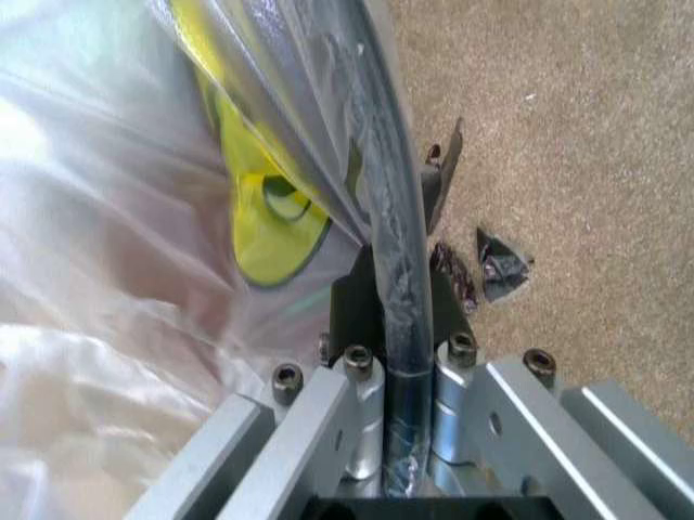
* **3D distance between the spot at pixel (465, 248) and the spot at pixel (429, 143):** 10cm
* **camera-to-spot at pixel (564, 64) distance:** 35cm
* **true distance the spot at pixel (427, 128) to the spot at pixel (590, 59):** 16cm
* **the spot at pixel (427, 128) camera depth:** 40cm
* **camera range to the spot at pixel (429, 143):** 40cm
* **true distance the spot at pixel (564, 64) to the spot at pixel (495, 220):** 13cm
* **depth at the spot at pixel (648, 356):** 33cm
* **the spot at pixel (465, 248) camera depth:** 39cm
